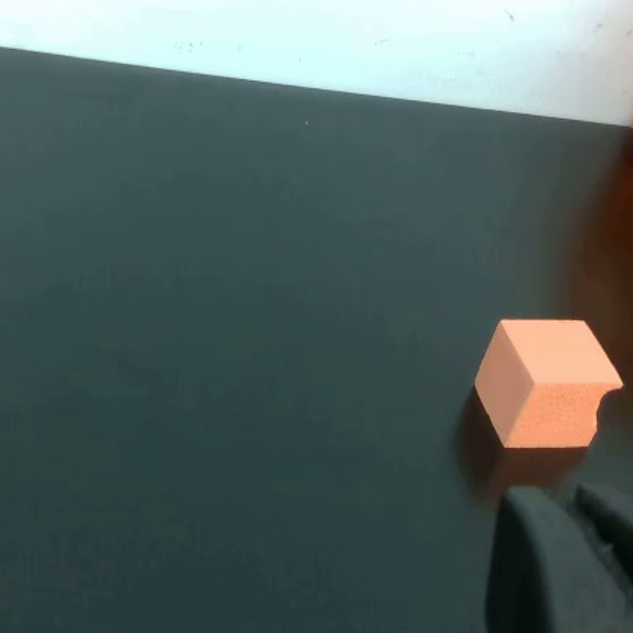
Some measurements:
Operator: How far off is the orange cube near (545,374) from whoever took this picture?
[a] 24.2 inches
[b] 14.4 inches
[c] 40.5 inches
Robot: [b]
Operator: would the orange cube near (545,374) be more than 3 inches across
[a] No
[b] Yes
Robot: [a]
